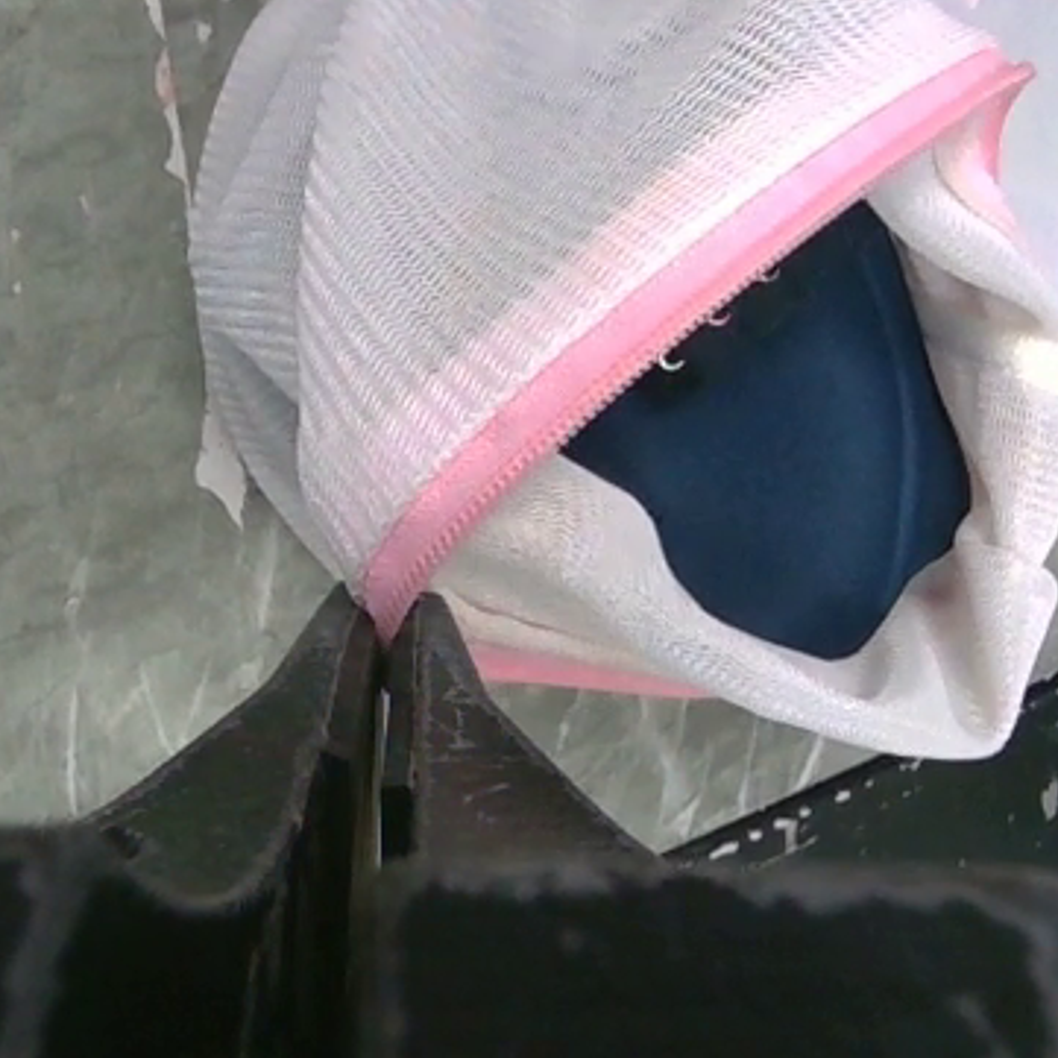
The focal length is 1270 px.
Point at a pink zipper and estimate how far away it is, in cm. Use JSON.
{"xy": [801, 203], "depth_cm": 11.3}
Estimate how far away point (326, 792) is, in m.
0.086
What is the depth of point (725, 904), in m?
0.033
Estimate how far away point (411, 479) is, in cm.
11.6
